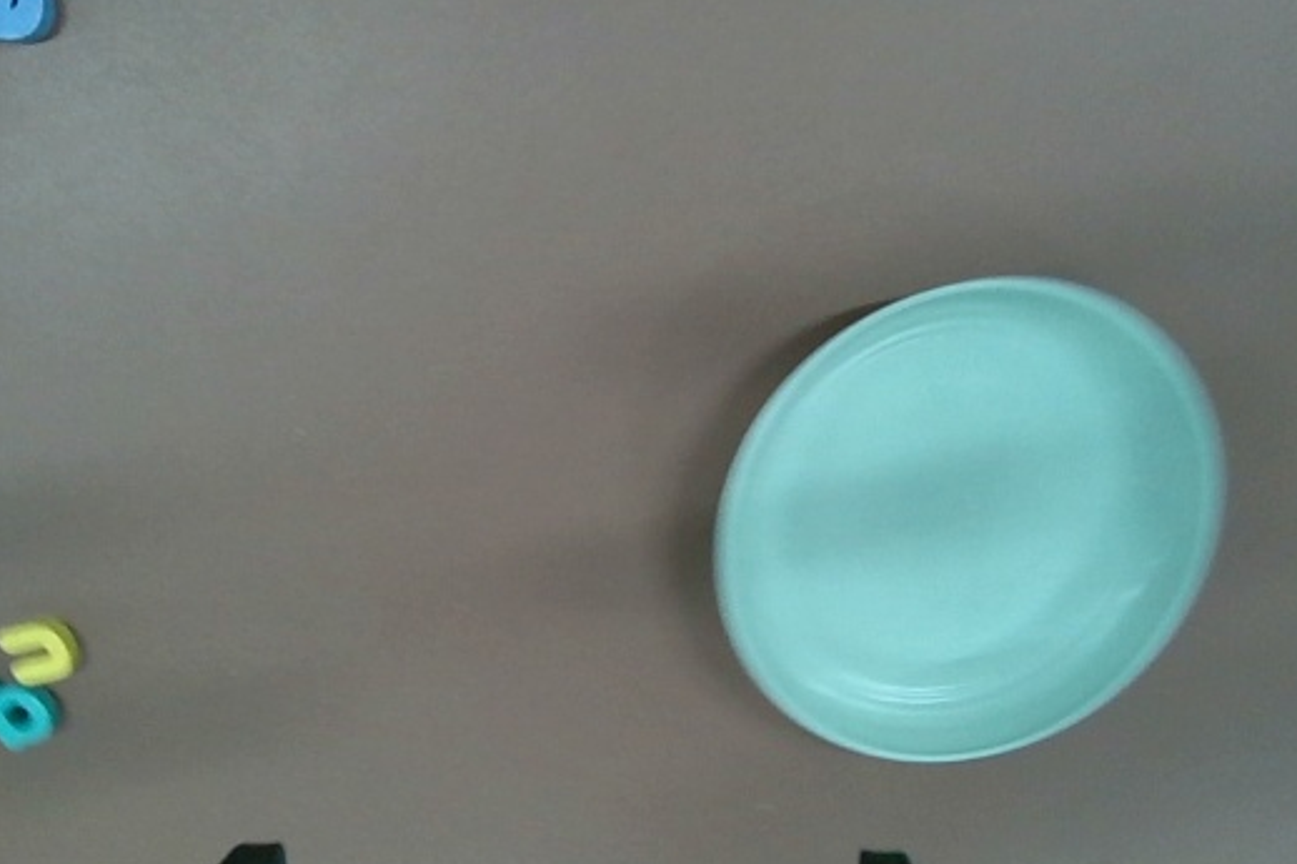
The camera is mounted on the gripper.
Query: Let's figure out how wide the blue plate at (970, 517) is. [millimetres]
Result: Roughly 200 millimetres.
